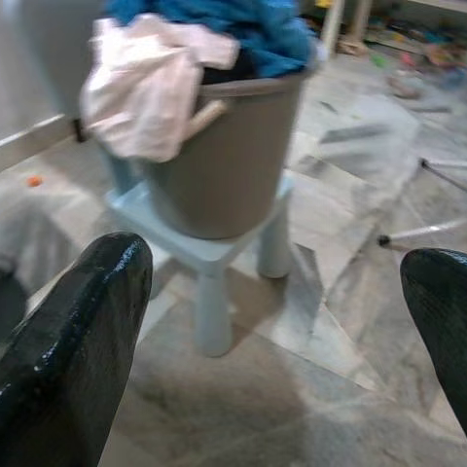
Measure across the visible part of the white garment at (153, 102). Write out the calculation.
Actual size: about 15.3 cm
Edges: (144, 156), (169, 22)
Apparent size = sqrt((169 - 144)^2 + (156 - 22)^2) = 136 px
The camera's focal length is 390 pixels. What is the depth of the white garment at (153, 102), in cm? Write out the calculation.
Distance = focal length * actual size / apparent size = 390 * 15.3 / 136 = 43.9 cm
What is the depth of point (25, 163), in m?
1.260
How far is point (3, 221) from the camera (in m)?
1.073
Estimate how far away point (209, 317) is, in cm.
79.5
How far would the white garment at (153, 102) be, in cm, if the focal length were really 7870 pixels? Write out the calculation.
Distance = focal length * actual size / apparent size = 7870 * 15.3 / 136 = 885.4 cm
